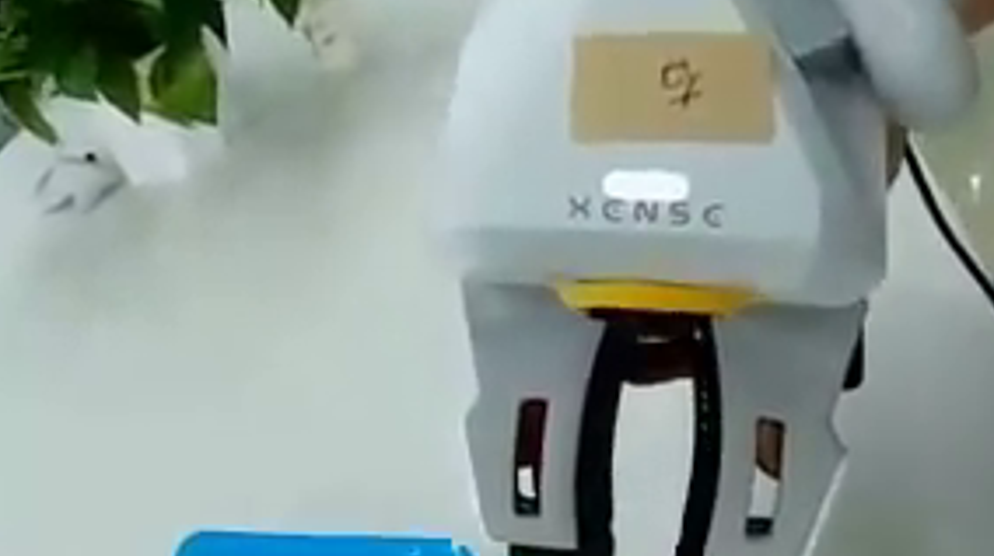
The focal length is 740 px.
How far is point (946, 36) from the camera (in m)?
0.09
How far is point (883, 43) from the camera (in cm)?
9.3
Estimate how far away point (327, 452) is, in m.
0.34
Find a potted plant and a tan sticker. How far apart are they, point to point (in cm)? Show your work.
Potted plant: pixel (96, 8), depth ≈ 41.4 cm
Tan sticker: pixel (649, 85), depth ≈ 9.3 cm
Difference in the image plane ≈ 43.3 cm
Depth difference = 41.4 - 9.3 = 32.1 cm
Total distance = √(difference in the image plane² + depth difference²) = √(43.3² + 32.1²) = 53.9 cm
